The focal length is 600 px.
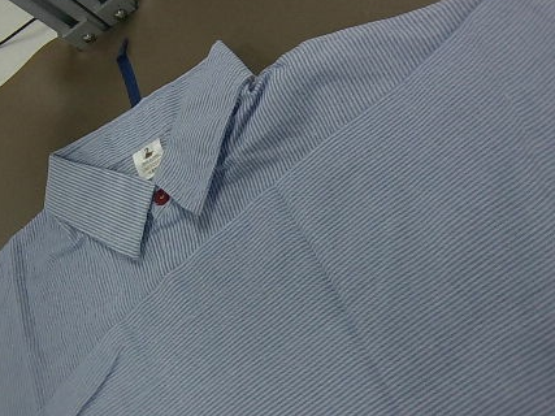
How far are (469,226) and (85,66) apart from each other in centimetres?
32.7

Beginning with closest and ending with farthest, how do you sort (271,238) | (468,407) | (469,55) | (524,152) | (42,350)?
(468,407)
(524,152)
(469,55)
(271,238)
(42,350)

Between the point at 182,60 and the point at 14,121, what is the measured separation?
0.568 feet

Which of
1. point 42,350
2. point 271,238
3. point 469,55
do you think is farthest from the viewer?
point 42,350

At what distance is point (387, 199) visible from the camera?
0.341 meters

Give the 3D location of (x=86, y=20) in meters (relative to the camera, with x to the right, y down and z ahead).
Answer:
(-0.146, -0.144, 0.452)

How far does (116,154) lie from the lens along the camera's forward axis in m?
0.439

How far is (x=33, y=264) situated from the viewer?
0.453m

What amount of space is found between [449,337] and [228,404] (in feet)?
0.437

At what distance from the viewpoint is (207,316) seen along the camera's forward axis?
0.372 metres

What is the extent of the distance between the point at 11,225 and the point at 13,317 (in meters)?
0.076

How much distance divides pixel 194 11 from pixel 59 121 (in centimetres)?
14.4

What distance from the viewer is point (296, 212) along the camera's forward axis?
1.191ft

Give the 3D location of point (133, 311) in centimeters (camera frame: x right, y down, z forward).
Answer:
(-9.7, 7.0, 40.0)

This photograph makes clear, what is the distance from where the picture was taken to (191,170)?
1.300 feet

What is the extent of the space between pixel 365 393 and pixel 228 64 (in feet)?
0.732

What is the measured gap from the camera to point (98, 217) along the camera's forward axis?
42.9 cm

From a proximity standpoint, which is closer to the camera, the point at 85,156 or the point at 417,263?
the point at 417,263

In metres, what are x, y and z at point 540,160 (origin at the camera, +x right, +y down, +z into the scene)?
(0.131, -0.024, 0.307)

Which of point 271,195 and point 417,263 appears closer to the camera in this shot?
point 417,263

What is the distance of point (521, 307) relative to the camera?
296 millimetres

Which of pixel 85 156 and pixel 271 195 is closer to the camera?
pixel 271 195

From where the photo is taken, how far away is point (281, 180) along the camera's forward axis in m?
0.373
